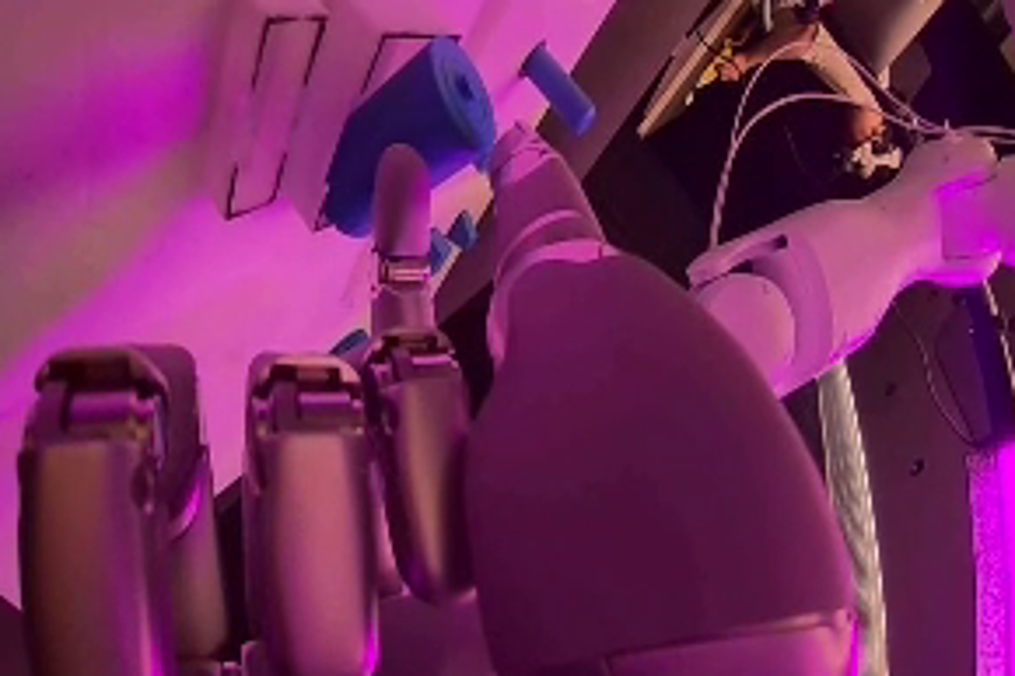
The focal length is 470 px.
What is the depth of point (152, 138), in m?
0.098
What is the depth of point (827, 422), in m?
2.448
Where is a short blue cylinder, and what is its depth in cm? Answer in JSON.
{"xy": [554, 82], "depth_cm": 22.5}
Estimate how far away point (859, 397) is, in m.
2.275
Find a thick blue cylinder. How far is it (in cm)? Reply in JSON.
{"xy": [439, 99], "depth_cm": 12.1}
